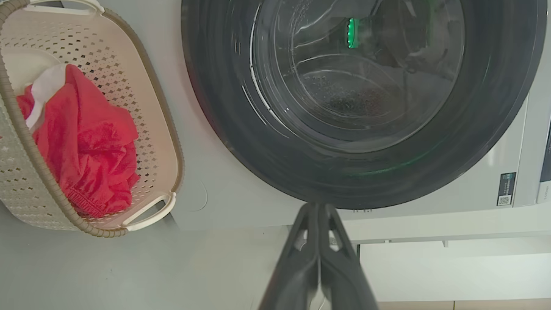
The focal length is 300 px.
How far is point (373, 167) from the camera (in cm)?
44.0
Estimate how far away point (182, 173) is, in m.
0.47
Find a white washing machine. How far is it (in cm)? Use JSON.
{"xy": [538, 160], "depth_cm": 42.1}
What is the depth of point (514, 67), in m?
0.35
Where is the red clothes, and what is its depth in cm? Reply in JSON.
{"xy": [87, 141], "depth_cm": 36.6}
